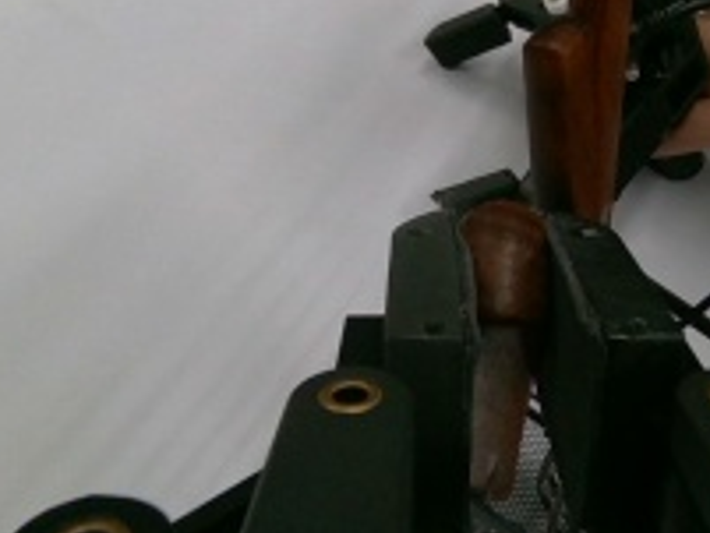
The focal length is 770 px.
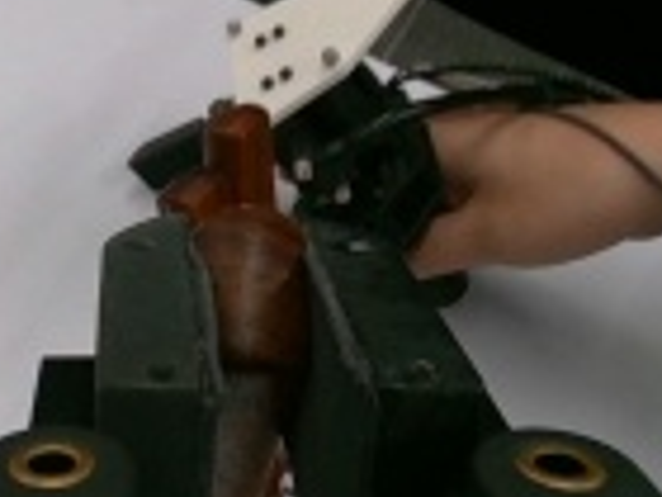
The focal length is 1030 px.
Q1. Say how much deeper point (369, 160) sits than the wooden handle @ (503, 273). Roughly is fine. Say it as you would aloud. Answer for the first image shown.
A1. twenty-six centimetres

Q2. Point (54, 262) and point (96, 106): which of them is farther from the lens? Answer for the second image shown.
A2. point (96, 106)

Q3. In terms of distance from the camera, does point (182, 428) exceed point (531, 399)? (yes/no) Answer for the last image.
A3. no

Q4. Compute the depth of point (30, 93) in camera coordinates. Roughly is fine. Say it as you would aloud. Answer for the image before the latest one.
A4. thirty-four centimetres

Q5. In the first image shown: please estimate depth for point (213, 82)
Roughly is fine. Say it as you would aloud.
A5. thirty-six centimetres

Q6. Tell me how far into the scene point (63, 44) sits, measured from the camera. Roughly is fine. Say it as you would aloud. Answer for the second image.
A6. fifty centimetres

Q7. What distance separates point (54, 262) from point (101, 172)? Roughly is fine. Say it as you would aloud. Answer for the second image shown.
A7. six centimetres

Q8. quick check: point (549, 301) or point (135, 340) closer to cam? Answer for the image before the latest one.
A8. point (549, 301)

